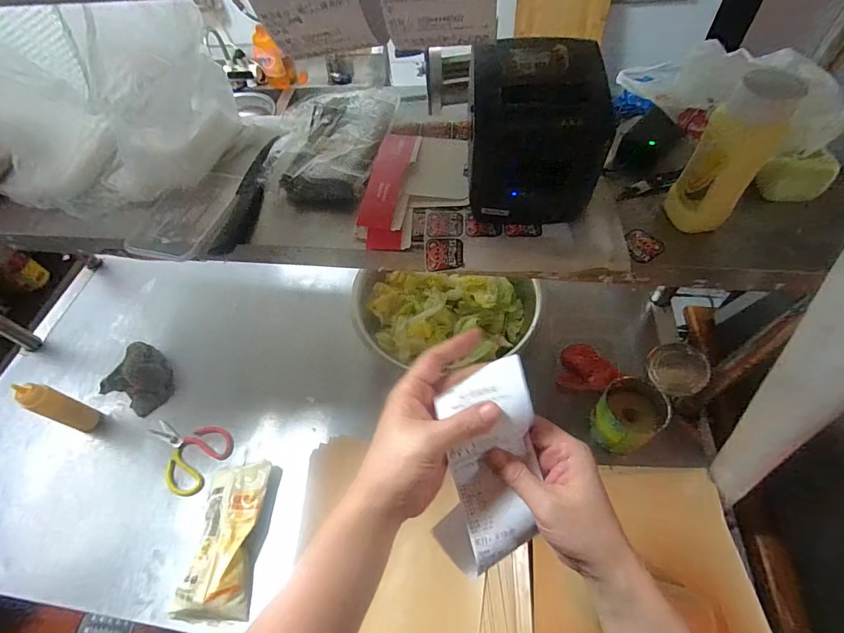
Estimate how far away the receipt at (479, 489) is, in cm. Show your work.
Edge pixels: (488, 363), (484, 572)
Physical size ≈ 18.6 cm
Apparent size = √((488 - 484)² + (572 - 363)²) = 209 px
Focal length ≈ 410 px
Distance = focal length · physical size / apparent size = 410 · 18.6 / 209 = 36.5 cm
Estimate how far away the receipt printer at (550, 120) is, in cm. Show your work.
Edge pixels: (541, 38), (541, 225)
Physical size ≈ 21.5 cm
Apparent size = 225 - 38 = 187 px
Distance = focal length · physical size / apparent size = 410 · 21.5 / 187 = 47.1 cm
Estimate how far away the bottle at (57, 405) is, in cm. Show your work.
Edge pixels: (11, 387), (100, 422)
Physical size ≈ 18.9 cm
Apparent size = √((100 - 11)² + (422 - 387)²) = 96 px
Distance = focal length · physical size / apparent size = 410 · 18.9 / 96 = 80.7 cm
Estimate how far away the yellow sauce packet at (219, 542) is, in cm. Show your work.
Edge pixels: (233, 468), (208, 620)
Physical size ≈ 26.4 cm
Apparent size = √((233 - 208)² + (620 - 468)²) = 154 px
Distance = focal length · physical size / apparent size = 410 · 26.4 / 154 = 70.3 cm
